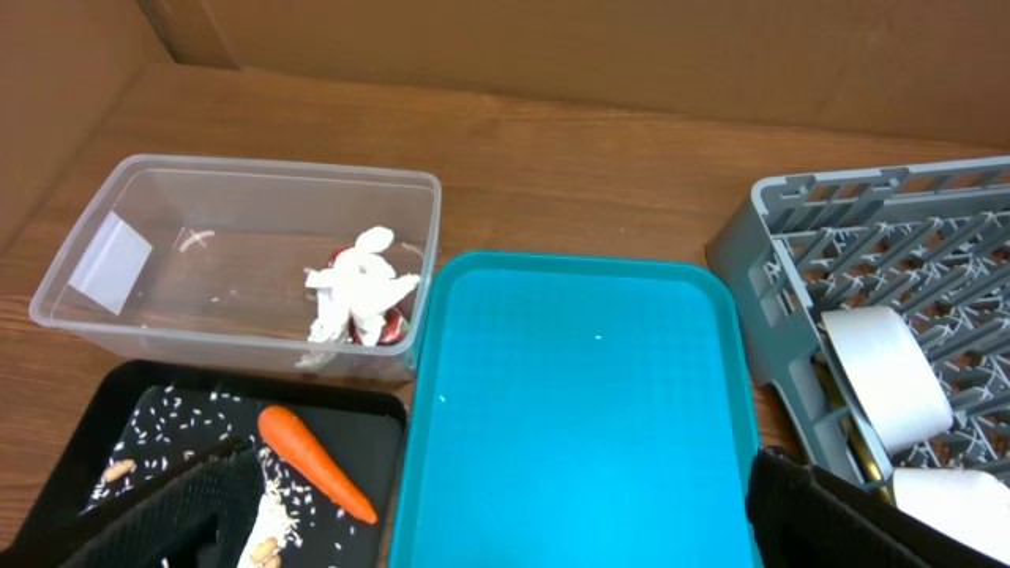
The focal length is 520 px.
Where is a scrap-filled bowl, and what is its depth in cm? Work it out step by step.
Pixel: (174, 284)
Edges: (226, 366), (242, 159)
Size in the image = √((242 - 226)² + (366 - 159)²) = 208 px
Real size ≈ 19.7 cm
Depth = focal length · real size / size in the image = 520 · 19.7 / 208 = 49.2 cm
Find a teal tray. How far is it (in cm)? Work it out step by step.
Pixel: (584, 444)
Edges: (414, 410), (751, 410)
Size in the image = 751 - 414 = 337 px
Real size ≈ 30.3 cm
Depth = focal length · real size / size in the image = 520 · 30.3 / 337 = 46.8 cm
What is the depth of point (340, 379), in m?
0.480
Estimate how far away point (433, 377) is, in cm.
47.9
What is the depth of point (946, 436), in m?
0.441
